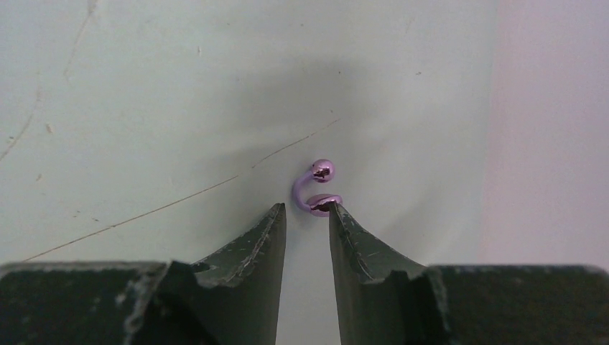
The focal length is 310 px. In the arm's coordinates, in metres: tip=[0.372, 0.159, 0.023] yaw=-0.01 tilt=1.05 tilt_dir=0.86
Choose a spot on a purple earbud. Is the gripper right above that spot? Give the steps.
Purple earbud: pixel (322, 170)
Where the gripper would land: (288, 205)
Error right in the image ≈ 0.021 m
Error up in the image ≈ 0.016 m
Image right, in the arm's axes = (cos(yaw), sin(yaw)) = (cos(-0.01), sin(-0.01)) = (1.000, -0.010)
Image up, in the arm's axes = (-sin(yaw), cos(yaw)) = (0.010, 1.000)
Move = error right * image right + error up * image up = 0.021 * (1.000, -0.010) + 0.016 * (0.010, 1.000) = (0.021, 0.016) m
Target = tip + move = (0.372, 0.159) + (0.021, 0.016) = (0.393, 0.175) m
Distance to move = sqrt(0.021^2 + 0.016^2) = 0.026 m
Lined up (within 0.02 m)? 0.026 >= 0.02, so no
